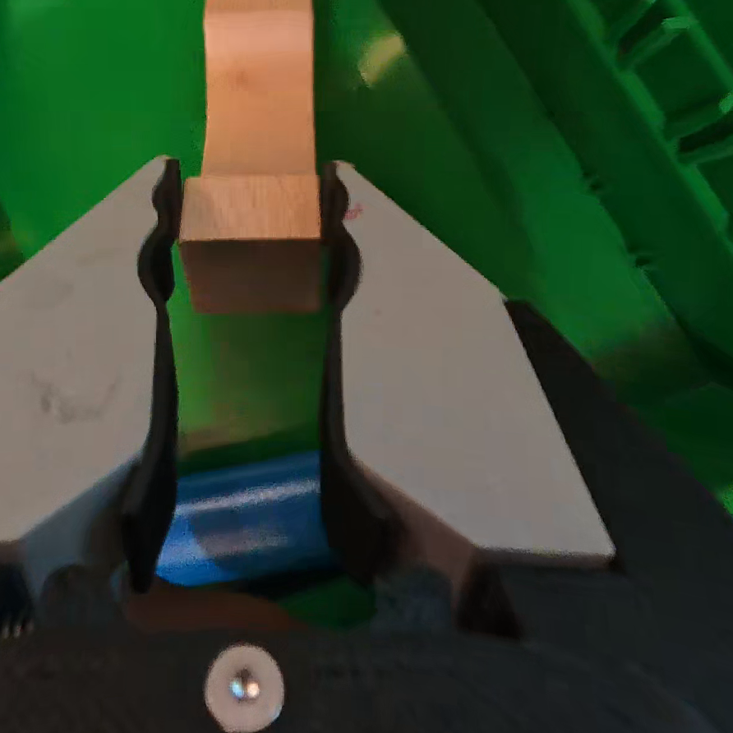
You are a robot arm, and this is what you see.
Operator: Please determine how far apart the wooden arch block at (257, 122) and point (249, 173) are.
Robot: About 1.3 cm apart.
Operator: Please determine how far apart point (703, 401) and point (334, 504) are.
Robot: About 14.4 cm apart.
Operator: Please determine how far apart point (468, 165) and point (131, 410) are.
Robot: About 14.7 cm apart.
Operator: Please determine how far apart point (29, 221) and point (583, 79) are.
Robot: About 17.6 cm apart.
Operator: Need to know the nearer one: the wooden arch block at (257, 122) or point (703, 401).
Robot: The wooden arch block at (257, 122), it seems.
Operator: From this vantage point, how far off is point (131, 410)?
Robot: I'd say 7.6 cm.
Operator: In this picture, how far from the camera is point (249, 173)?
Robot: Approximately 13.9 cm.
